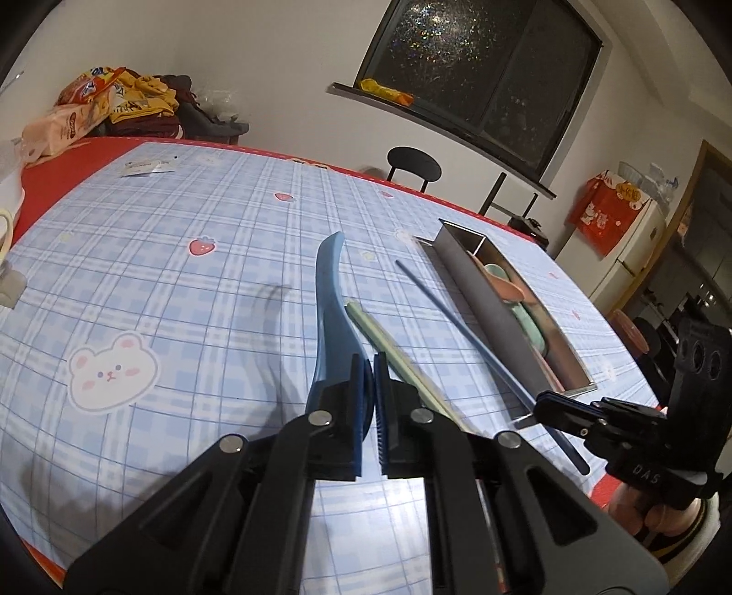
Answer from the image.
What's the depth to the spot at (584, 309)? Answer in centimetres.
49.6

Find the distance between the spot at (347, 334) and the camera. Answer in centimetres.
13.4

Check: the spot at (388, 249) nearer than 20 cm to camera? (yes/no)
no

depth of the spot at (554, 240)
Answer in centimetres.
182.6

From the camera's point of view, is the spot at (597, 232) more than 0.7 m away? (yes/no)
yes

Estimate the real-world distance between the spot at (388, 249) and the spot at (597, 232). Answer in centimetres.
191.2

